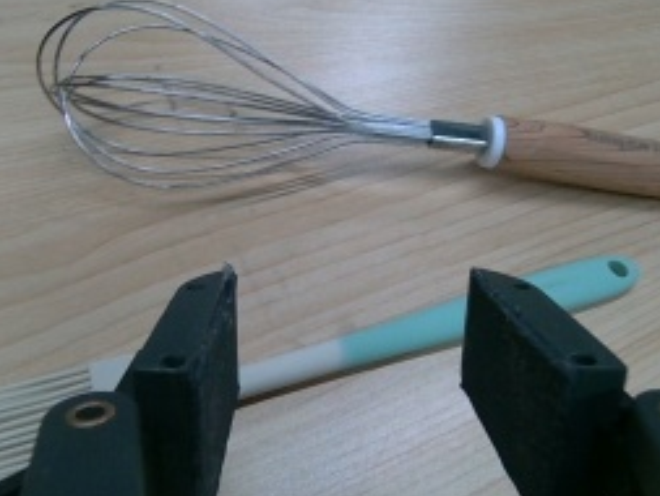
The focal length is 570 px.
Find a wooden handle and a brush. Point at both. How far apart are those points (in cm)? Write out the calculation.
Wooden handle: at (556, 152), depth ~ 20.1 cm
Brush: at (580, 283), depth ~ 18.5 cm
Difference across the image ~ 4.6 cm
Depth difference = 20.1 - 18.5 = 1.6 cm
Distance = sqrt(difference across the image**2 + depth difference**2) = sqrt(4.6**2 + 1.6**2) = 4.9 cm
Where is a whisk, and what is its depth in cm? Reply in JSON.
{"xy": [178, 131], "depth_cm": 21.6}
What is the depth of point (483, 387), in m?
0.095
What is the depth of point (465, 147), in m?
0.204
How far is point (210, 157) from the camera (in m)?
0.209
